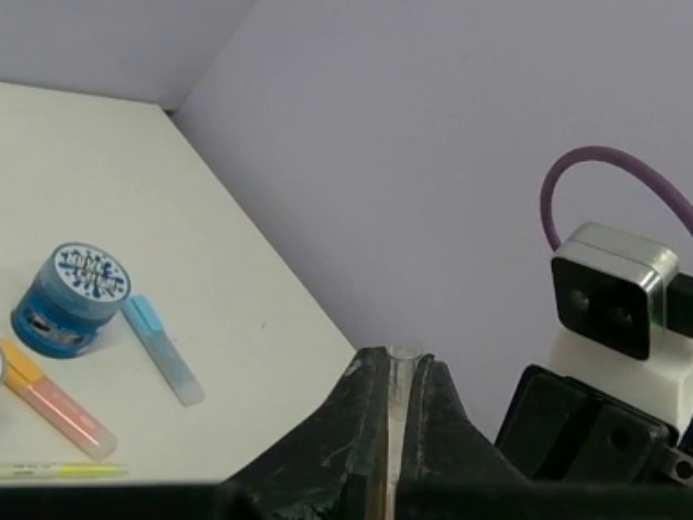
depth check: point (x=513, y=29) beyond point (x=348, y=235)? (Y/N)
N.
Estimate the distance between the camera and point (x=486, y=4). Report lengths in cm. Leave out the unit.
80.3
What depth would a depth sensor at the camera report for point (x=246, y=354)? Report lengths in cm. Leave out the unit.
73.9
depth from camera for point (x=480, y=86)
Report lengths in cm. Leave out the unit.
81.5
Is point (x=489, y=395) more in the foreground than point (x=665, y=61)? (Y/N)
N.
How far is point (x=246, y=354) to point (x=486, y=4)? Report lengths in cm. Leave out the unit.
47.3
how far between point (x=513, y=29) and point (x=665, y=61)
Report lengths in cm. Leave out the unit.
17.3
